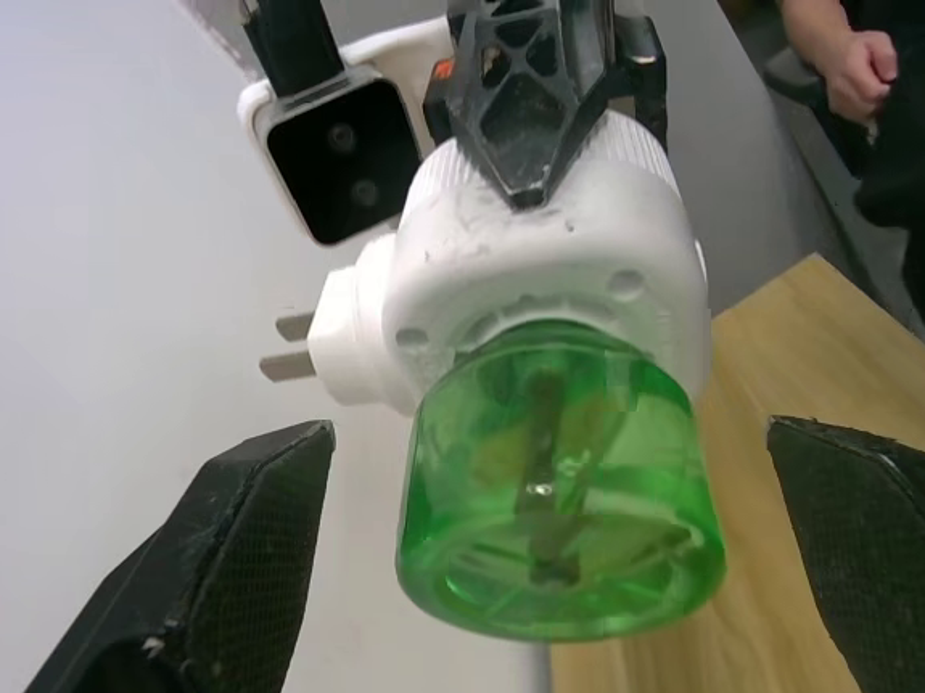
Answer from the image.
is the green bottle thinner than 9.9 centimeters across
Answer: yep
depth from camera for the green bottle
I need it in centimetres. Digits only.
Answer: 7.9
